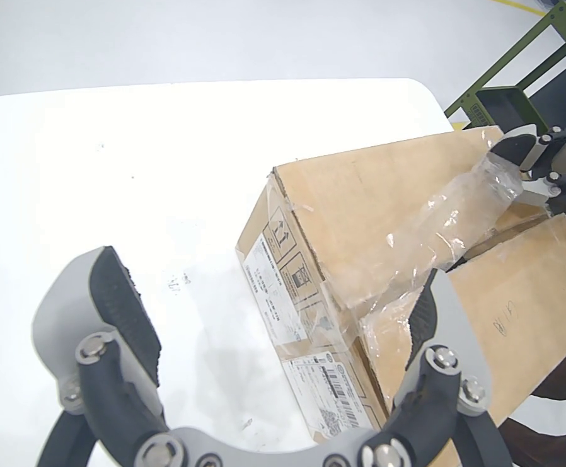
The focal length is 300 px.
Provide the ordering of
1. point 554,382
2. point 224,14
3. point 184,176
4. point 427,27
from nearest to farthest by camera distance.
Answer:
point 184,176 → point 554,382 → point 224,14 → point 427,27

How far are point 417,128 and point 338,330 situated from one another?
1.677ft

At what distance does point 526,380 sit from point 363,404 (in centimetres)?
14.4

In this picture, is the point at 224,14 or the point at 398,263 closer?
the point at 398,263

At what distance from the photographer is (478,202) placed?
279 millimetres

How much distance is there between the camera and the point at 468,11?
8.687 ft

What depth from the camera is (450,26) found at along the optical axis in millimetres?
2373

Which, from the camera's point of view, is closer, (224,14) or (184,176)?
(184,176)

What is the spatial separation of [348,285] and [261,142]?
30.0 centimetres

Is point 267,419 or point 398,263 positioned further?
point 267,419

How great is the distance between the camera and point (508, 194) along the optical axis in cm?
29.0

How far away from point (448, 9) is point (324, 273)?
323.7cm

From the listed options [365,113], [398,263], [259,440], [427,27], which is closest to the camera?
[398,263]

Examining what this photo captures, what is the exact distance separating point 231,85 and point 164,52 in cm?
107.3

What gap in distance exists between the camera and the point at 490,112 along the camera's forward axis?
1079mm

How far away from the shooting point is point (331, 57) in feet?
5.50

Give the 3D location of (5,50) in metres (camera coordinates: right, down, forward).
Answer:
(-1.017, -0.679, 1.045)

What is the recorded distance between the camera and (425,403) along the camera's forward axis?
0.224 feet

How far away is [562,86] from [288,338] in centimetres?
160.9

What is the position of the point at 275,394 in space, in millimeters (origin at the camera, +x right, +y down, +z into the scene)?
(-8, 177, 316)

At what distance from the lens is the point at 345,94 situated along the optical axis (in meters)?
0.55

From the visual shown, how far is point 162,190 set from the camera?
36.8 cm

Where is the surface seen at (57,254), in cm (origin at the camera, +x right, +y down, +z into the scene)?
(-23.7, 2.1, 30.1)
